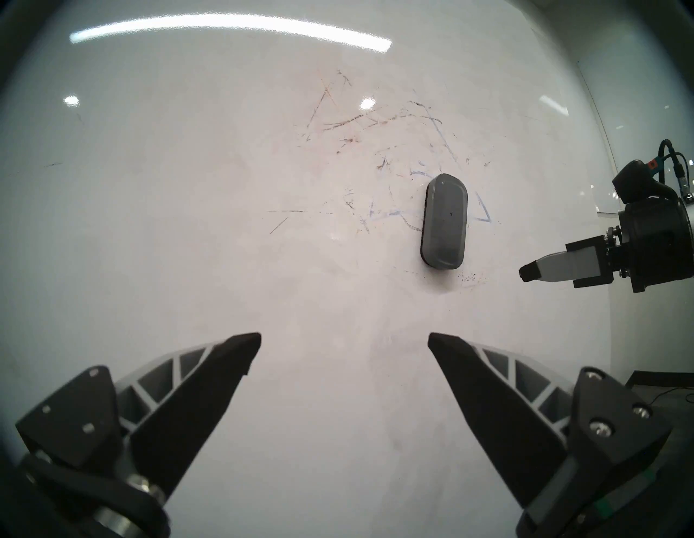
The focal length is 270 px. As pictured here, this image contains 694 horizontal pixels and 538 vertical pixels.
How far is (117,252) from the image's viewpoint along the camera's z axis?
207 mm

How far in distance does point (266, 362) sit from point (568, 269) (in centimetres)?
28.4

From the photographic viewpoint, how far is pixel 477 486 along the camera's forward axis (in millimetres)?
328

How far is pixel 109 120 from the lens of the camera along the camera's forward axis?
21.0 cm

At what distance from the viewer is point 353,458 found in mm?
267

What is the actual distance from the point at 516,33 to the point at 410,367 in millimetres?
854

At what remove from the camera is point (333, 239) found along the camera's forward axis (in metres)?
0.29

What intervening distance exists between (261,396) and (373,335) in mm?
133

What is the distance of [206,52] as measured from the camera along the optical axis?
9.91 inches

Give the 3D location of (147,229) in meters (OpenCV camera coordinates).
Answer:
(-0.179, -0.034, 0.220)

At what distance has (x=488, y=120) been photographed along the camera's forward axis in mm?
420

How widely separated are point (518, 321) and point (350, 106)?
402 millimetres

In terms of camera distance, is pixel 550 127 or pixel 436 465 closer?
pixel 436 465

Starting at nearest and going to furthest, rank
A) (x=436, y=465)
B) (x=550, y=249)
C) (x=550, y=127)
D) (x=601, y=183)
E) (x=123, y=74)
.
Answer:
(x=123, y=74) < (x=436, y=465) < (x=550, y=249) < (x=550, y=127) < (x=601, y=183)

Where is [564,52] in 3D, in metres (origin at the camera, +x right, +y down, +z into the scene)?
(1.650, -1.611, 1.451)

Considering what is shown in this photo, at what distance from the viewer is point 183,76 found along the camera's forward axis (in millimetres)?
241

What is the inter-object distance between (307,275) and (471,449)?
33.2cm

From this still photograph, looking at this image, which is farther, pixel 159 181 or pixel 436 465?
pixel 436 465

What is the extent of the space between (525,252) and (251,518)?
1.720 feet

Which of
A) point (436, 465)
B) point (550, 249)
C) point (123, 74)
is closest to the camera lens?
point (123, 74)

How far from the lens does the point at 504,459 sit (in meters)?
0.07

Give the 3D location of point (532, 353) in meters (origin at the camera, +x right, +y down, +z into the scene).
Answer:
(0.312, 0.144, 0.402)

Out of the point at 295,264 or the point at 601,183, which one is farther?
the point at 601,183
